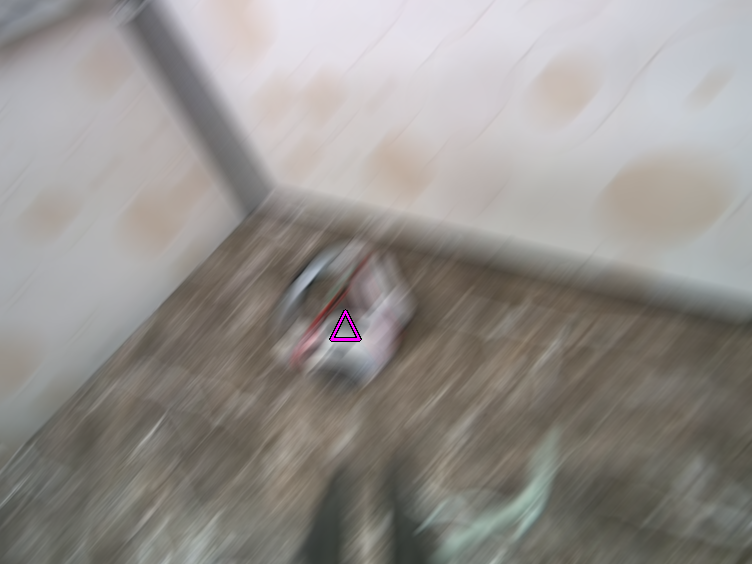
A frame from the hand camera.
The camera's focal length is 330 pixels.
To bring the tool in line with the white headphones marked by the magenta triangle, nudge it left.
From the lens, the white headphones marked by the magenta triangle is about 38 cm away.
